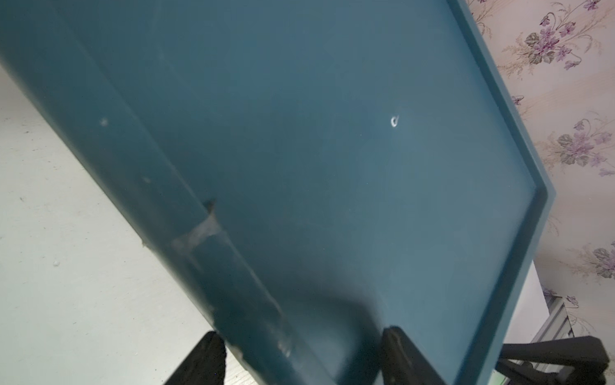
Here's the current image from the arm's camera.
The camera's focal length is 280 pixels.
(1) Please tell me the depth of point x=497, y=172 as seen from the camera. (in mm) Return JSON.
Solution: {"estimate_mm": 161}
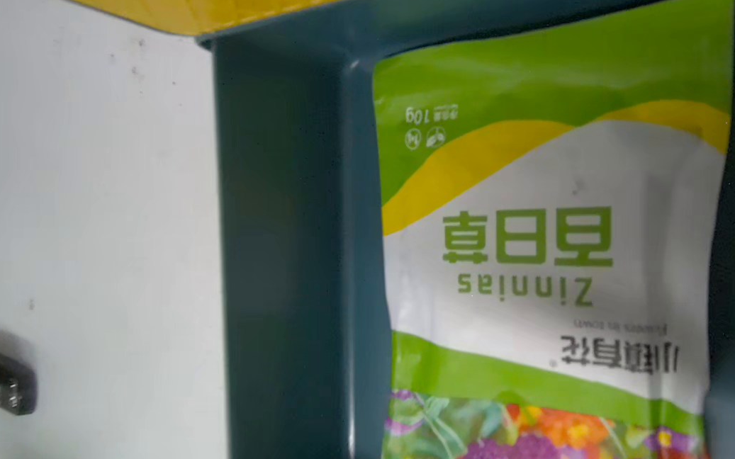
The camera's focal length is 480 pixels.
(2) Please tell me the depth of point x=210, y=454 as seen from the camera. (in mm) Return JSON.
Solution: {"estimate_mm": 263}
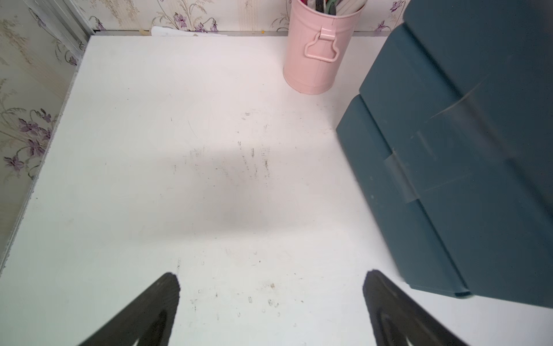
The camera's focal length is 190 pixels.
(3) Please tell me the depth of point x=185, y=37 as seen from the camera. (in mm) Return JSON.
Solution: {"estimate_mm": 364}
